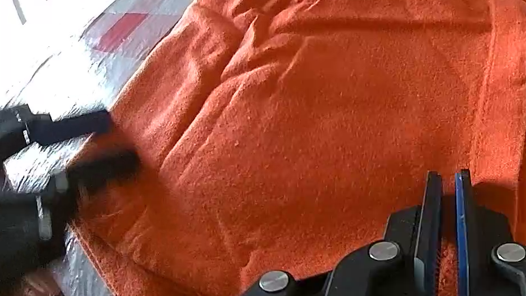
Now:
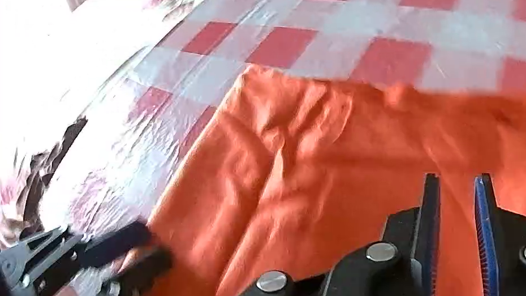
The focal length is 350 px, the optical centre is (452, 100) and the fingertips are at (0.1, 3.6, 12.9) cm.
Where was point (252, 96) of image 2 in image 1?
out of view
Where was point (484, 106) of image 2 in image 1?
out of view
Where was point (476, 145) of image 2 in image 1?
[463, 10]
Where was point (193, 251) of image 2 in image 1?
[145, 133]
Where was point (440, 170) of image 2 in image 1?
[425, 30]
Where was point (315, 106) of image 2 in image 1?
out of view
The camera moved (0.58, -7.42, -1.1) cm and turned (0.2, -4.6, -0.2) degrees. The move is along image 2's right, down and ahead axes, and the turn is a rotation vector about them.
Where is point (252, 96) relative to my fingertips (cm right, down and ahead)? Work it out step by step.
In image 1: out of view, so can't triangulate
Depth ≈ 22.1 cm
Right of the camera ≈ -14.4 cm
Down from the camera ≈ -0.3 cm
Offset = (right, down, depth) − fingertips = (-14.4, -0.3, 22.1) − (0.1, 3.6, 12.9) = (-14.5, -3.9, 9.2) cm
Between the fingers? no
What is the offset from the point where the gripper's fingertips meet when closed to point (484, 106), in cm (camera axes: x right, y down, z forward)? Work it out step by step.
In image 1: out of view, so can't triangulate
Depth ≈ 22.5 cm
Right of the camera = (x − centre x) × depth ÷ focal length = (484 − 452) × 22.5 ÷ 350 = 2.1 cm
Down from the camera = (y − centre y) × depth ÷ focal length = (106 − 100) × 22.5 ÷ 350 = 0.4 cm
Offset = (right, down, depth) − fingertips = (2.1, 0.4, 22.5) − (0.1, 3.6, 12.9) = (2.0, -3.2, 9.6) cm
Between the fingers? no
